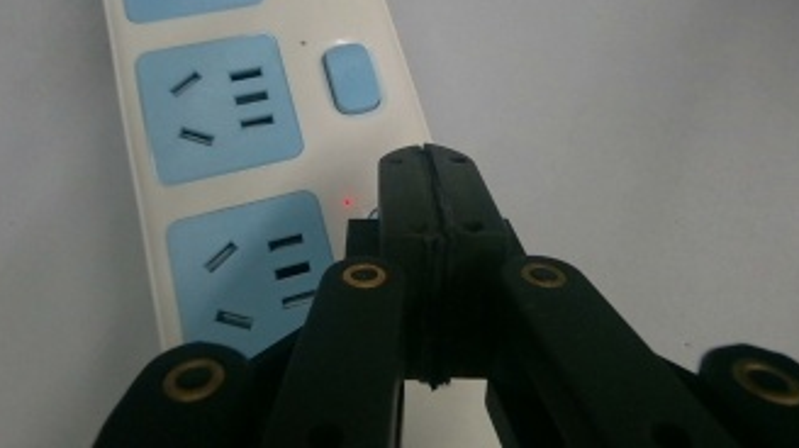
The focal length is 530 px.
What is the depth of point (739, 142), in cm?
18.2
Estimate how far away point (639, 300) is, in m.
0.159
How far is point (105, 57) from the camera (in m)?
0.157
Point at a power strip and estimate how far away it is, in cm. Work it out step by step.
Pixel: (266, 91)
Edge pixels: (126, 124), (409, 75)
Span in pixels = sqrt((409 - 126)**2 + (124 - 75)**2) = 287 px
Physical span ~ 7.0 cm
Depth = focal length * physical span / span in pixels = 530 * 7.0 / 287 = 12.9 cm
